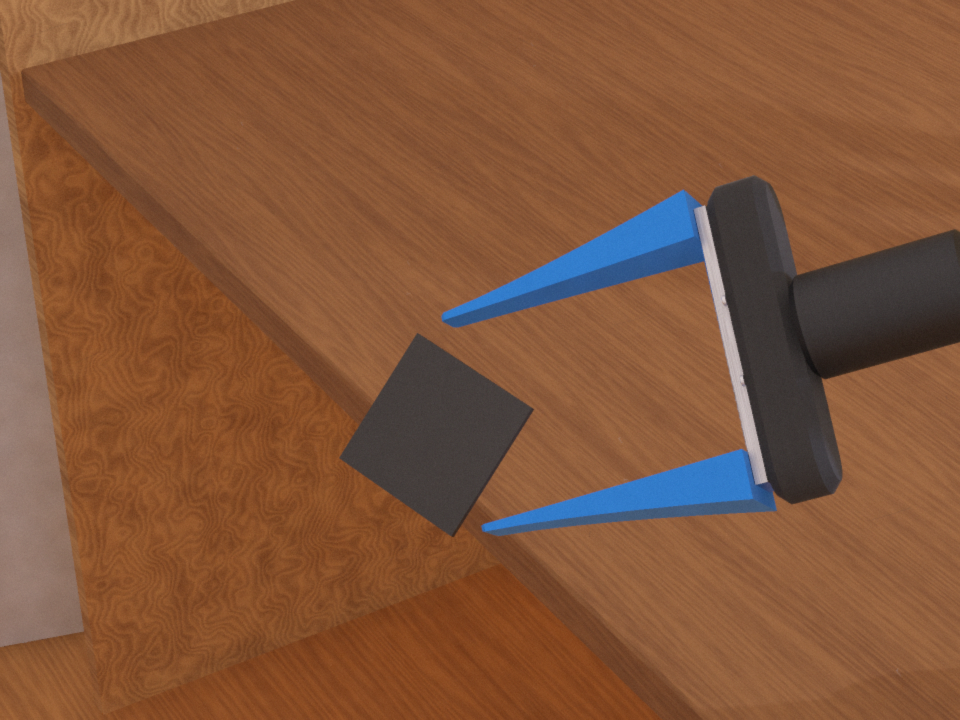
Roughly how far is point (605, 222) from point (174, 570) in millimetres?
717

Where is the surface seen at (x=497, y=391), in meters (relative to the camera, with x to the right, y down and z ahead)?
(0.007, 0.013, 0.993)

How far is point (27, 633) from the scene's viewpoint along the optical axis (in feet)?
7.464

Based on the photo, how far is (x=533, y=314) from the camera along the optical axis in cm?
150.7

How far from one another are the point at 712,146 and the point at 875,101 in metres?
0.143

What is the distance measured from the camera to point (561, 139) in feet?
5.639

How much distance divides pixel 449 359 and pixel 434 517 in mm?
68

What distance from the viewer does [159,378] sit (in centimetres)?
205.2

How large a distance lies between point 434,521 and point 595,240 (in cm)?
13.6

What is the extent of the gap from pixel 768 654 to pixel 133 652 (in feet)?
3.538

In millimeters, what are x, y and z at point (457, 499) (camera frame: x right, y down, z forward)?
(-9, 58, 991)

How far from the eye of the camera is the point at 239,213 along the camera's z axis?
163.6 cm

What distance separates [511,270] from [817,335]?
25.23 inches

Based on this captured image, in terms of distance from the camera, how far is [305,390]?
214.2cm

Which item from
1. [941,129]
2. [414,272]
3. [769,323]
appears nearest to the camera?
[769,323]

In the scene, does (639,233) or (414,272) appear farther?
(414,272)

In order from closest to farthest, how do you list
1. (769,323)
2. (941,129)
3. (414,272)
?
(769,323)
(414,272)
(941,129)

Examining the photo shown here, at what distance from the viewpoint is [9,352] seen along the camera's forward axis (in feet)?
6.943

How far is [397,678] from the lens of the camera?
2221 mm

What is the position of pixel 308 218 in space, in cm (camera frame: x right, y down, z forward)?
(-11.8, -9.7, 162.7)

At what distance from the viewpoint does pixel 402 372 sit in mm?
1011

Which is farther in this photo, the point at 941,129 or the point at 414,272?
the point at 941,129
